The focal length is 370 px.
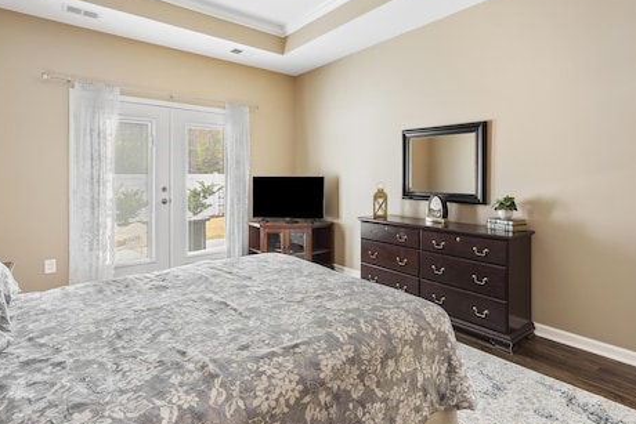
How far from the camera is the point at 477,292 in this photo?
114 inches

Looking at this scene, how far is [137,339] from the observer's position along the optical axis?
1449mm

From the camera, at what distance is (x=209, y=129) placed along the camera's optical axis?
453cm

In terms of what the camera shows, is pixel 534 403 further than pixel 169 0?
No

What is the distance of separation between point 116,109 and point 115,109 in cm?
1

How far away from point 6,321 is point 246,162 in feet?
11.3

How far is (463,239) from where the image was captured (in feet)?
9.72

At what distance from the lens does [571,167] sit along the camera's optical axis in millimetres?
2765

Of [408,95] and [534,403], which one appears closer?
[534,403]

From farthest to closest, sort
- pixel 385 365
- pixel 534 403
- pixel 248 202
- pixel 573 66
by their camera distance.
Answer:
pixel 248 202 → pixel 573 66 → pixel 534 403 → pixel 385 365

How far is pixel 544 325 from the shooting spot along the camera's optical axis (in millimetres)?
3011

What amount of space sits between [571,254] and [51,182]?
4.55 metres

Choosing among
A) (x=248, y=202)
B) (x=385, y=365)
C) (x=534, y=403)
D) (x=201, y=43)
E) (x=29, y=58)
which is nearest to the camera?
(x=385, y=365)

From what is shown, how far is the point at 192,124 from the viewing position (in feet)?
14.3

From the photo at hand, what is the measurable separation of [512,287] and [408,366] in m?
1.63

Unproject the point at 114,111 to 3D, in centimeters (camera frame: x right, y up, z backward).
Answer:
(-210, 105, -371)

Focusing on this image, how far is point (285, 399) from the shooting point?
46.2 inches

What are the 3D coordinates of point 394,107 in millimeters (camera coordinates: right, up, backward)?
(835, 1160, -3978)

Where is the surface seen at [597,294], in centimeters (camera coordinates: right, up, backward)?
(200, -58, -272)

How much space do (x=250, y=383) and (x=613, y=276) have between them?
2.70 meters

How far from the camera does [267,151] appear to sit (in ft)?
16.6

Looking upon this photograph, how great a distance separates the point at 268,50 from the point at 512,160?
284 centimetres

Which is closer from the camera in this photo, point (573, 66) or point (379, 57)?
point (573, 66)
